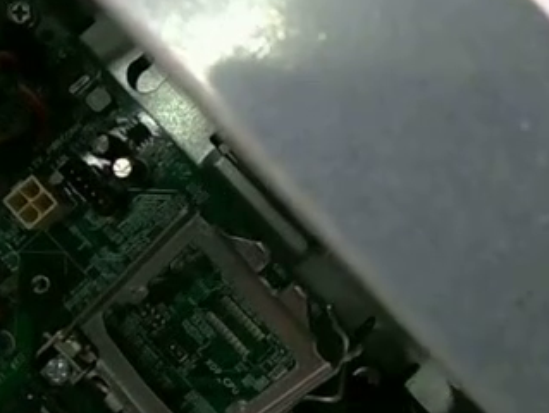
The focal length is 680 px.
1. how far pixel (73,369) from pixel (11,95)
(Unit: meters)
0.073 meters
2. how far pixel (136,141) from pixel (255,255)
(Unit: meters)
0.043 meters
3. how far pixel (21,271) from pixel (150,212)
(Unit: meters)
0.036 meters
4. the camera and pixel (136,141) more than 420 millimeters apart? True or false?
False
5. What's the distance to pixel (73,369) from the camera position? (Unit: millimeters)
181 millimeters
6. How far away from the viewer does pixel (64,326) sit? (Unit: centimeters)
18.3 centimeters
